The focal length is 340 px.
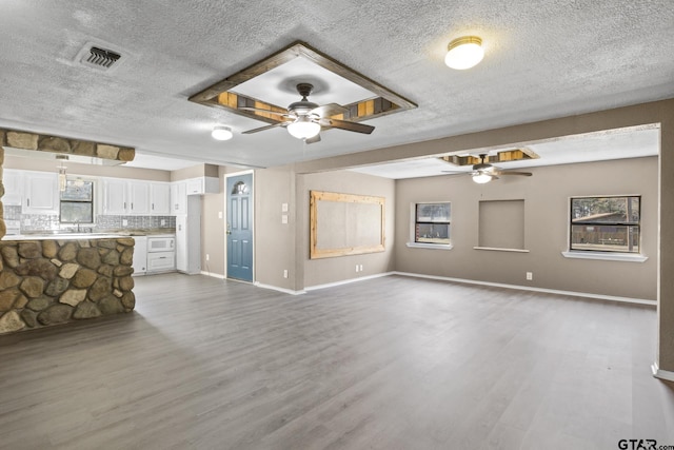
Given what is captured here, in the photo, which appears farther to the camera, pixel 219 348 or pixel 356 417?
pixel 219 348

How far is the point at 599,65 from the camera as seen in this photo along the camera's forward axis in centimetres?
227

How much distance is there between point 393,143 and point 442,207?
3.83m

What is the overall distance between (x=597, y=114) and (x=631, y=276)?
12.5 ft

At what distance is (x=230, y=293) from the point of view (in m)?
5.94

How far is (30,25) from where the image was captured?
5.92ft

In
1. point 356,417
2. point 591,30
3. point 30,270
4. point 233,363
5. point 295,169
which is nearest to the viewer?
point 591,30

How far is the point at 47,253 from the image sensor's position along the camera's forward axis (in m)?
4.17

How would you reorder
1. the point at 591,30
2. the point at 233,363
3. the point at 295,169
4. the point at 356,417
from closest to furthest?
the point at 591,30
the point at 356,417
the point at 233,363
the point at 295,169

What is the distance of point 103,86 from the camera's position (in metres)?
2.64

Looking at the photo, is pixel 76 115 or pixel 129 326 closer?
pixel 76 115

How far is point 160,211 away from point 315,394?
7.40 metres

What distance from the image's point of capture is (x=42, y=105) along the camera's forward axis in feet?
10.1

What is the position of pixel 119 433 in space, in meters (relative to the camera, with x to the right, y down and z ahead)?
(-1.29, 1.24, 2.02)

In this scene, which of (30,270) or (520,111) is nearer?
(520,111)

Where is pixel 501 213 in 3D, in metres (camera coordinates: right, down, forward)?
(3.37, -0.24, 6.96)

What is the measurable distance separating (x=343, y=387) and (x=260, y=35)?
246 cm

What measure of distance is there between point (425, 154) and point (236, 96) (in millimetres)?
2422

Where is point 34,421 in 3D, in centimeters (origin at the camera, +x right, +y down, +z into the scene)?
(-191, 123, 215)

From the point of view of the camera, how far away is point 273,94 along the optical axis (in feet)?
9.72

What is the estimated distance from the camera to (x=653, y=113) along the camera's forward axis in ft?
9.43

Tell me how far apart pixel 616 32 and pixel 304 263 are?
17.1 ft

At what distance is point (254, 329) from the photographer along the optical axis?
3.99 meters
